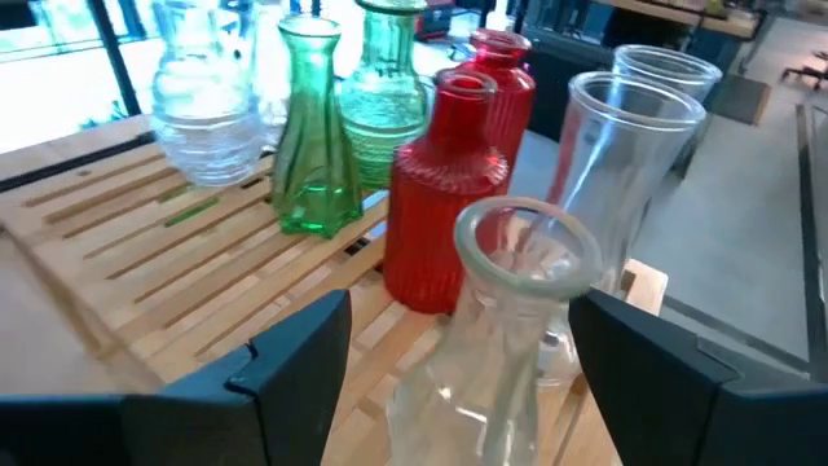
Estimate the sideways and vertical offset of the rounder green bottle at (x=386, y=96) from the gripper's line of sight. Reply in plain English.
That's 3.6 cm left and 4.3 cm up.
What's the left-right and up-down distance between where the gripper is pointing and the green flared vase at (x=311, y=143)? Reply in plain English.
7.8 cm left and 1.8 cm up.
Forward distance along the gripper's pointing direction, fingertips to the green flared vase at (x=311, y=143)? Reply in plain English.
Approximately 16.2 cm.
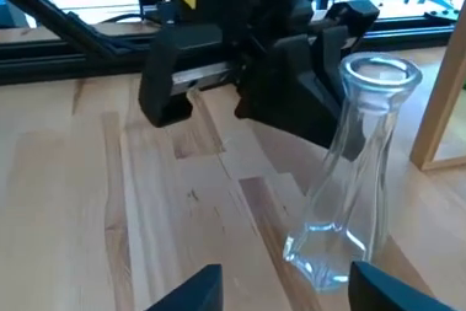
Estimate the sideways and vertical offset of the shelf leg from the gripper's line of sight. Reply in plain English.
That's 13.7 cm right and 4.7 cm up.
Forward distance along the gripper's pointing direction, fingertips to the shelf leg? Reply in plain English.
Approximately 20.2 cm.
